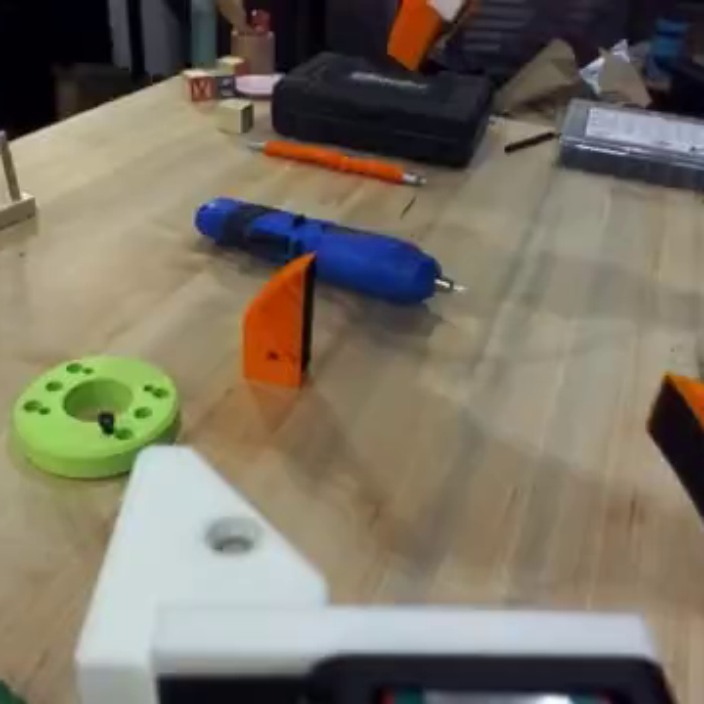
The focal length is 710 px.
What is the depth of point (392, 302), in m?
0.537
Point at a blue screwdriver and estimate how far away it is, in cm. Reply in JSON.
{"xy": [368, 263], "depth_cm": 52.1}
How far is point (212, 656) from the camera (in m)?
0.101
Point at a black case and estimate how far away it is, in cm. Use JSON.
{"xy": [352, 104], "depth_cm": 77.3}
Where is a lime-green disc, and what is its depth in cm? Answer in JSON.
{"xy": [61, 419], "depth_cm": 38.4}
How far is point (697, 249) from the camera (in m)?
0.662
